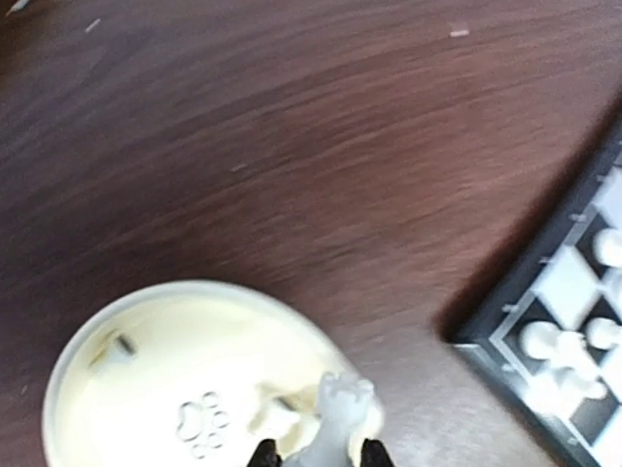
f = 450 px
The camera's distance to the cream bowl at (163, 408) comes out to 18 centimetres.
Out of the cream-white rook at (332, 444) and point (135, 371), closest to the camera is the cream-white rook at (332, 444).
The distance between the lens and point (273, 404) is 18 centimetres.
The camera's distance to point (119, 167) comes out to 20 centimetres.
